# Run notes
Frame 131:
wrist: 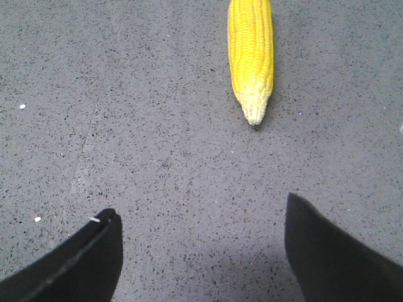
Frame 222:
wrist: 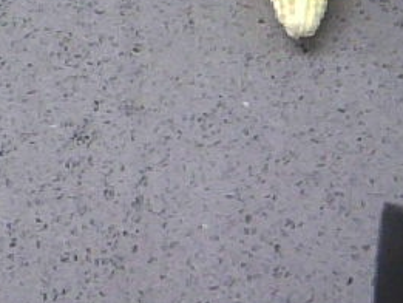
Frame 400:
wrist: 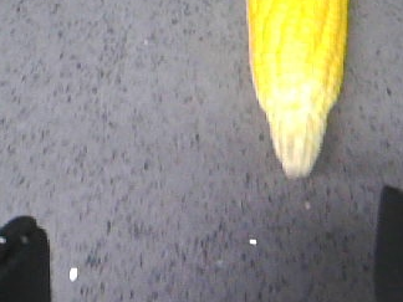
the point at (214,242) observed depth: 0.278 meters
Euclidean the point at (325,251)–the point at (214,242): 0.050 meters
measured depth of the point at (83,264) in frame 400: 0.274 meters
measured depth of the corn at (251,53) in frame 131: 0.316 meters
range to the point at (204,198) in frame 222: 0.288 meters
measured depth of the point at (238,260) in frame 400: 0.277 meters
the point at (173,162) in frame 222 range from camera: 0.294 meters
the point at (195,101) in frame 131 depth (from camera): 0.340 meters
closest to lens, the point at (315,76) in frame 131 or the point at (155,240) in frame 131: The point at (155,240) in frame 131
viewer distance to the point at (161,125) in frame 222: 0.301 meters
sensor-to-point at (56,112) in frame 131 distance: 0.333 meters
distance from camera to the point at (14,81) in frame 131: 0.355 meters
